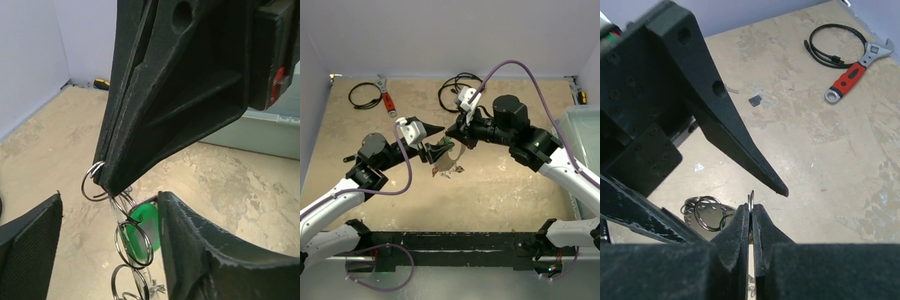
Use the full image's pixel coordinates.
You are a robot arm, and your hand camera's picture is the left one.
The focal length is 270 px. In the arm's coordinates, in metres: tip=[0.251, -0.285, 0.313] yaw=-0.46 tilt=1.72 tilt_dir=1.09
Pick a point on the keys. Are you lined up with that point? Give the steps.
Keys: at (132, 242)
Going straight down, the gripper lands at: (113, 196)
Error right in the image ≈ 0.009 m
Error up in the image ≈ -0.022 m
Image right, in the arm's axes = (cos(yaw), sin(yaw)) = (cos(-0.46), sin(-0.46)) = (0.896, -0.444)
Image up, in the arm's axes = (-sin(yaw), cos(yaw)) = (0.444, 0.896)
Move = error right × image right + error up × image up = 0.009 × (0.896, -0.444) + (-0.022) × (0.444, 0.896) = (-0.002, -0.024) m
New position = tip + move = (0.251, -0.285) + (-0.002, -0.024) = (0.249, -0.309) m
Distance to move = √((-0.002)² + (-0.024)²) = 0.024 m
Lined up (within 0.02 m)? 0.024 ≥ 0.02, so no
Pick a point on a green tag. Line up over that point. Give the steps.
Green tag: at (147, 216)
Going straight down, the gripper lands at: (113, 196)
Error right in the image ≈ 0.018 m
Error up in the image ≈ -0.011 m
Image right, in the arm's axes = (cos(yaw), sin(yaw)) = (cos(-0.46), sin(-0.46)) = (0.896, -0.444)
Image up, in the arm's axes = (-sin(yaw), cos(yaw)) = (0.444, 0.896)
Move = error right × image right + error up × image up = 0.018 × (0.896, -0.444) + (-0.011) × (0.444, 0.896) = (0.011, -0.018) m
New position = tip + move = (0.251, -0.285) + (0.011, -0.018) = (0.262, -0.303) m
Distance to move = √(0.011² + (-0.018)²) = 0.021 m
Lined up already (within 0.02 m)? 0.021 ≥ 0.02, so no
